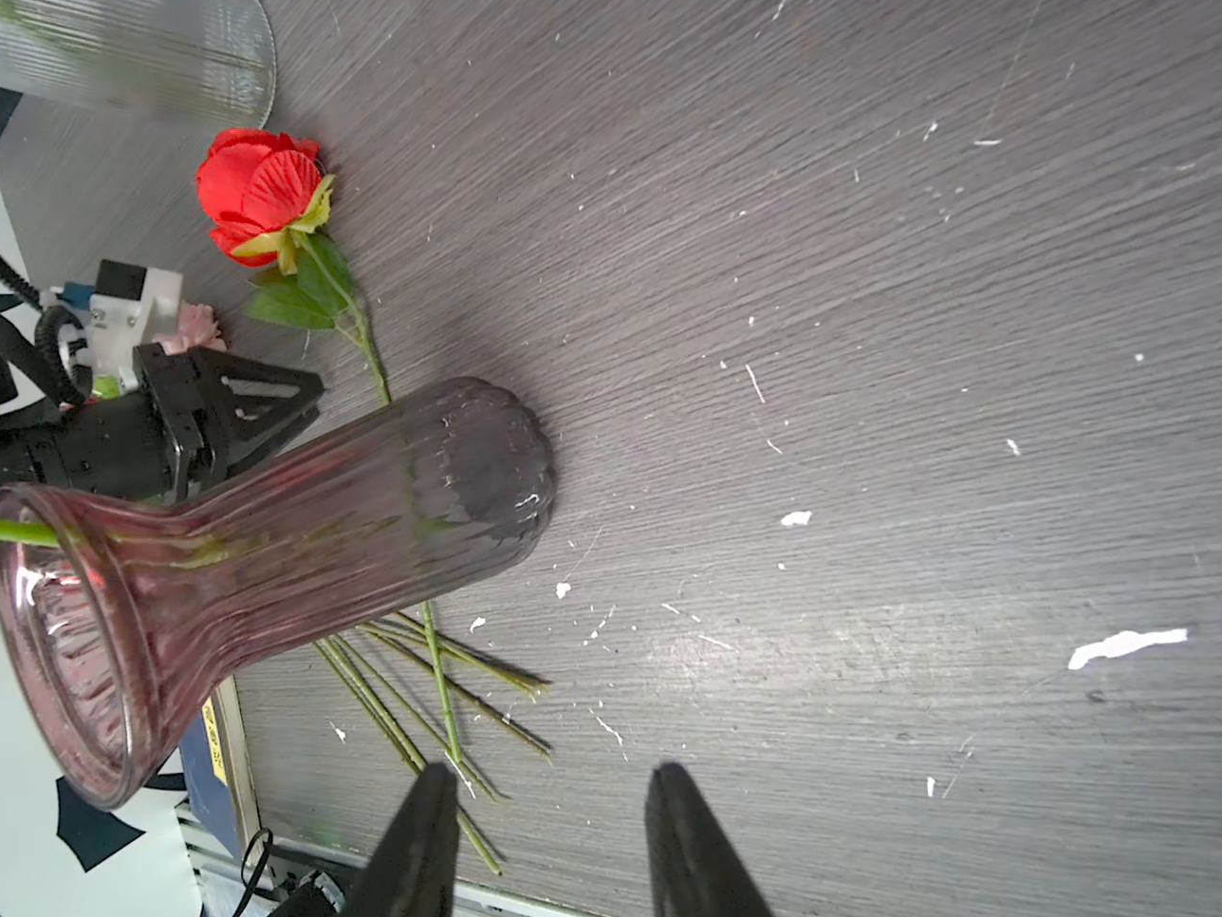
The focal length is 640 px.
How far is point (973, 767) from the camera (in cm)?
25.2
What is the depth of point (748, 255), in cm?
26.5
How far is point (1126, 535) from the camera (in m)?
0.21
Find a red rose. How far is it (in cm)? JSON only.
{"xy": [258, 176], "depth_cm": 37.1}
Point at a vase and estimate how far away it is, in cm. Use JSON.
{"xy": [391, 512], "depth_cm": 26.1}
